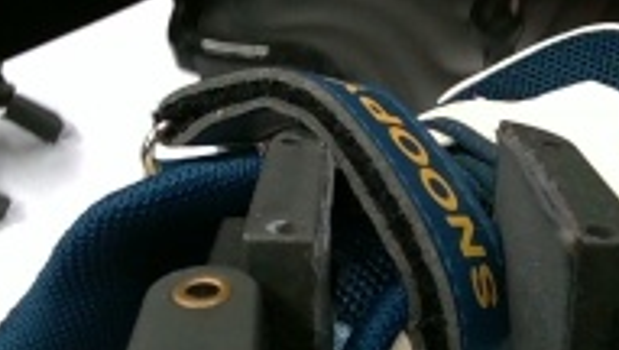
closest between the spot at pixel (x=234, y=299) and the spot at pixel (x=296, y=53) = The spot at pixel (x=234, y=299)
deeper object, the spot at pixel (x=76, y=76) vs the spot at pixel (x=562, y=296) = The spot at pixel (x=76, y=76)
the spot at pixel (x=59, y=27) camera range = 1.27 metres
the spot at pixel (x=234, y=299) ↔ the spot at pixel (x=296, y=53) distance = 0.29 metres
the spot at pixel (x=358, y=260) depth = 0.10 metres
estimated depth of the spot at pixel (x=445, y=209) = 0.09 metres
